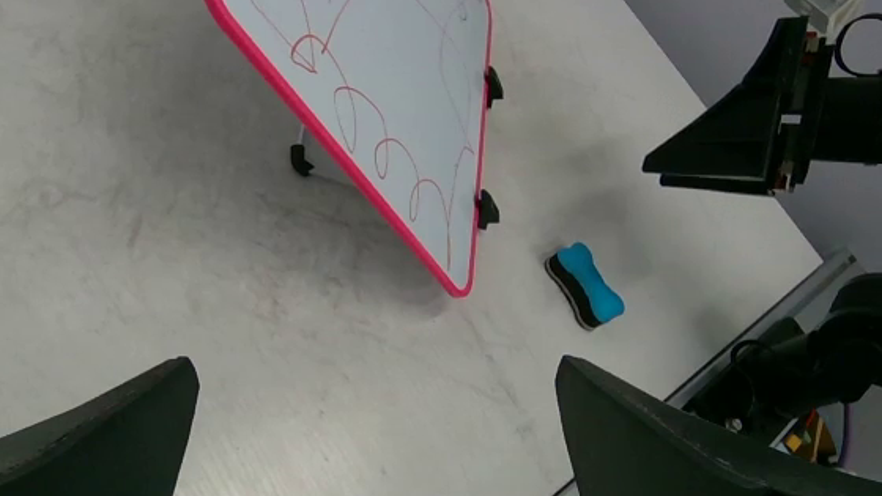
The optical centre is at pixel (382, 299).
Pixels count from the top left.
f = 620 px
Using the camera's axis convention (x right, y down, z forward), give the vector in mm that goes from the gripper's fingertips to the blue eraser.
160, -42, 366

